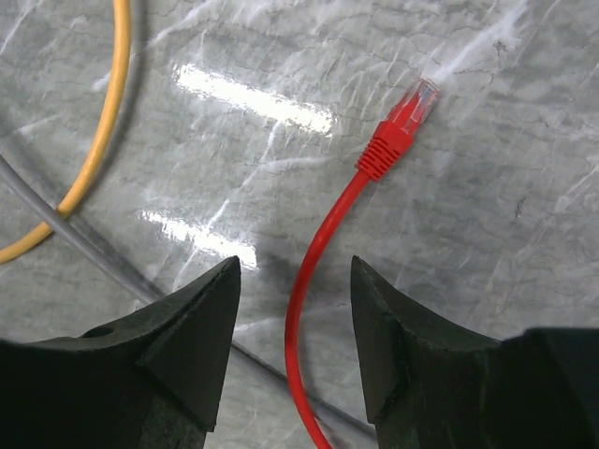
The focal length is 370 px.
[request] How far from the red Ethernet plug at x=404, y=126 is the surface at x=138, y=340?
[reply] 12 cm.
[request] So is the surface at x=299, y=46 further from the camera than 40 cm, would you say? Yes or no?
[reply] No.
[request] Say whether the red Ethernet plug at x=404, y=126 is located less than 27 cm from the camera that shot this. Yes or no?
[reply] Yes.
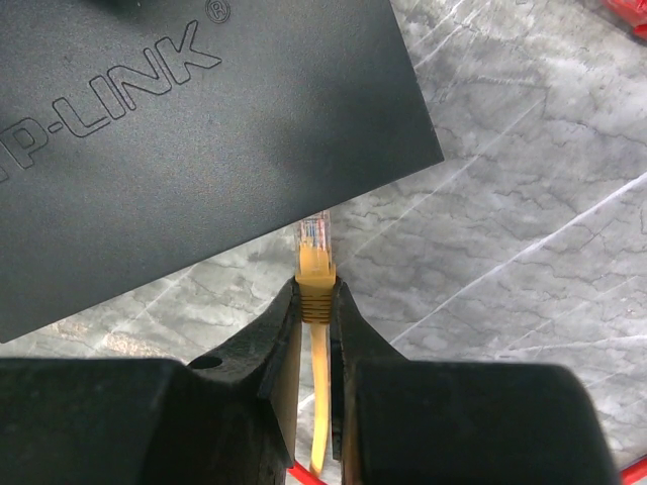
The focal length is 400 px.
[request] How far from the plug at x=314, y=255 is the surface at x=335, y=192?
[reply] 3 cm.
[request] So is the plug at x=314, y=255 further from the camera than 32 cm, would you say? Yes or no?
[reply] No.
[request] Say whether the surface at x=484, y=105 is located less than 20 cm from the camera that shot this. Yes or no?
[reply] Yes.
